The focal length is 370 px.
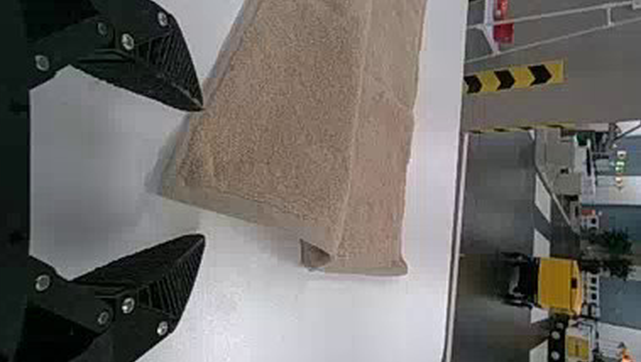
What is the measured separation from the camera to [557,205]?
8.322 meters

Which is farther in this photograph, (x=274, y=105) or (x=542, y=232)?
(x=542, y=232)

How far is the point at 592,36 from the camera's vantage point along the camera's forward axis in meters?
1.856

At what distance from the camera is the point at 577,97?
6.944 feet

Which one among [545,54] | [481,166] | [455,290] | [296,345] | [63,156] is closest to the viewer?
[63,156]

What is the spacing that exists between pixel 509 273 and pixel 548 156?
2.792 m

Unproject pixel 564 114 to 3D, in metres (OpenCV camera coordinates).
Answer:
(1.631, -0.447, 2.358)

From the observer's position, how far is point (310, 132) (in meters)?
0.277

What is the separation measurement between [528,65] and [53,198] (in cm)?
238.3

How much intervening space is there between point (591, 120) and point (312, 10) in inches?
110.34

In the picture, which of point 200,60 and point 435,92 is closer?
point 200,60

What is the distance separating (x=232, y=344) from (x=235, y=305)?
0.025 metres

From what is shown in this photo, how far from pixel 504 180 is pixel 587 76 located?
8.443 ft

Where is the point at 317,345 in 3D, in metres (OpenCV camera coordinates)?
(-0.003, 0.139, 0.312)

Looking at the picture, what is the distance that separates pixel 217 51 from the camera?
0.249 metres

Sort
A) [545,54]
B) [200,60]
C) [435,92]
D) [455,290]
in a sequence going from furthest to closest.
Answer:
[455,290] > [545,54] > [435,92] > [200,60]

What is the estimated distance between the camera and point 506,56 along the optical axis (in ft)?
6.914

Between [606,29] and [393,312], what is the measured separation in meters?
2.210

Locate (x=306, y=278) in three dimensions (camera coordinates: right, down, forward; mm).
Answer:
(-11, 80, 304)

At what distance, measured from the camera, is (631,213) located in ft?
38.332

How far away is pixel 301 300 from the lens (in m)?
0.300

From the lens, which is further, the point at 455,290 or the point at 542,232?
the point at 542,232

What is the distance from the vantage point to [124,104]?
8.08 inches
